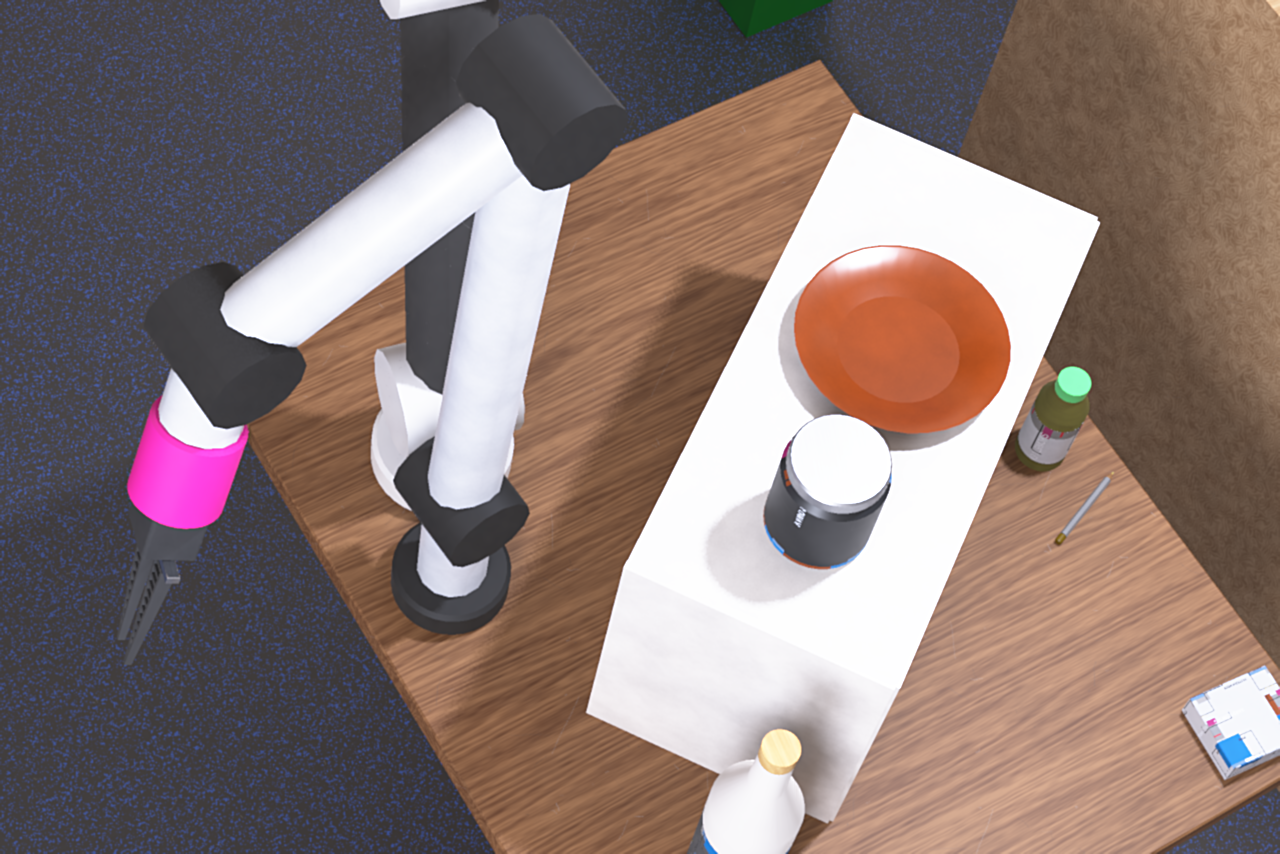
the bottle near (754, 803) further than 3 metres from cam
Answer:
no
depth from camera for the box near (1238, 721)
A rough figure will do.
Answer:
2.4 metres
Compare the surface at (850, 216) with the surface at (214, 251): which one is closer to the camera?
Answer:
the surface at (850, 216)
